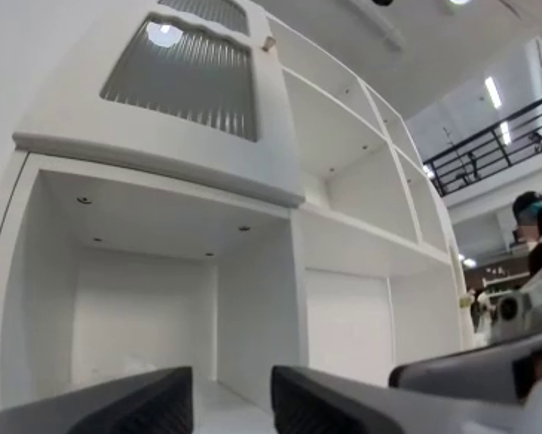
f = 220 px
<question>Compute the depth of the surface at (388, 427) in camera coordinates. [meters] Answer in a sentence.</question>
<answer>From the viewpoint of this photo, the surface at (388, 427) is 0.037 meters away.</answer>
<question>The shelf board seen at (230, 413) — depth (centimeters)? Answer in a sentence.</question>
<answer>The shelf board seen at (230, 413) lies at roughly 20.3 centimeters from the camera.</answer>
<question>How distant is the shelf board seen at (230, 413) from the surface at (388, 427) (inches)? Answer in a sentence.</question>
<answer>The Euclidean distance from the surface at (388, 427) to the shelf board seen at (230, 413) measures 10.3 inches.</answer>
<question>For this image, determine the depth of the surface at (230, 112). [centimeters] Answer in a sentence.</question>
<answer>The surface at (230, 112) is at a depth of 26.3 centimeters.</answer>
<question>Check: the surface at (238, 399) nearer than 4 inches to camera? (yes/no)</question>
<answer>No.</answer>
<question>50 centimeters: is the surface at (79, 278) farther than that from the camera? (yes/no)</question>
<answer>No.</answer>
